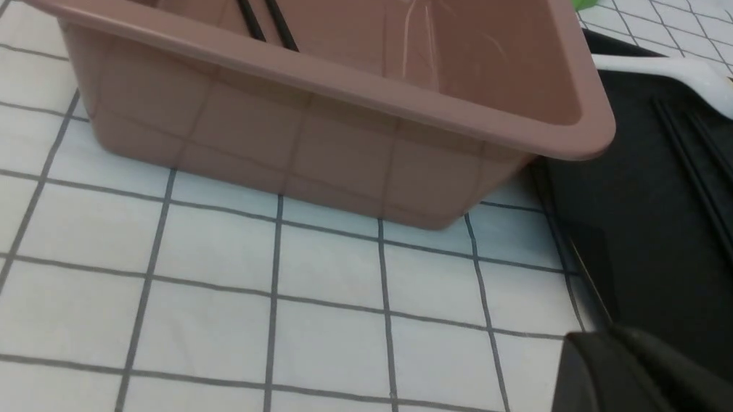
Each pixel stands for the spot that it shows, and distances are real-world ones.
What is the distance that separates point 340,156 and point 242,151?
0.132 feet

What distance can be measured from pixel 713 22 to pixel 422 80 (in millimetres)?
405

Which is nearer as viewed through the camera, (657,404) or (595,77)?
(657,404)

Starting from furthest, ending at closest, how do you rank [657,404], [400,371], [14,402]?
[400,371], [14,402], [657,404]

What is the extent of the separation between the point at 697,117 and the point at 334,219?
31.6 centimetres

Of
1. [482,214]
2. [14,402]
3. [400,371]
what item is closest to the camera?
[14,402]

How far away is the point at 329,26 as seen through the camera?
412 mm

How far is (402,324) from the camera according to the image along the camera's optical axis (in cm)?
27.0

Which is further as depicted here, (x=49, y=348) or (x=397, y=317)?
(x=397, y=317)

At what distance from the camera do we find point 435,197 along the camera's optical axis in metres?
0.284

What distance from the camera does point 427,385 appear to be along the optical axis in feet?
0.831

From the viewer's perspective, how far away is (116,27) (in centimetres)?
20.2

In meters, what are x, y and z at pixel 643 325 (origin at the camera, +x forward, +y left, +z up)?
(0.307, -0.128, -0.055)

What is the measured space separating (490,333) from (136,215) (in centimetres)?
15.6

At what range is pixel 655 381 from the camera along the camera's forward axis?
0.322 feet

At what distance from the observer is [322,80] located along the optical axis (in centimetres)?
21.7

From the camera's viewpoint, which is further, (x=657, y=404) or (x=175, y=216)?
(x=175, y=216)

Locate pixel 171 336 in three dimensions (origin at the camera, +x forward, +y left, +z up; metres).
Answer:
(0.232, 0.070, -0.047)

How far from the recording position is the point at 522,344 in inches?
11.16

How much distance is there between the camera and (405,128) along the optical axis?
24.4 centimetres

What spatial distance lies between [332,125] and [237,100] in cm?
3.6

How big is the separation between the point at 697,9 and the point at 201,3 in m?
0.514

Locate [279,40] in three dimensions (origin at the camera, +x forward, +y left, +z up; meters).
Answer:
(0.383, 0.051, 0.096)
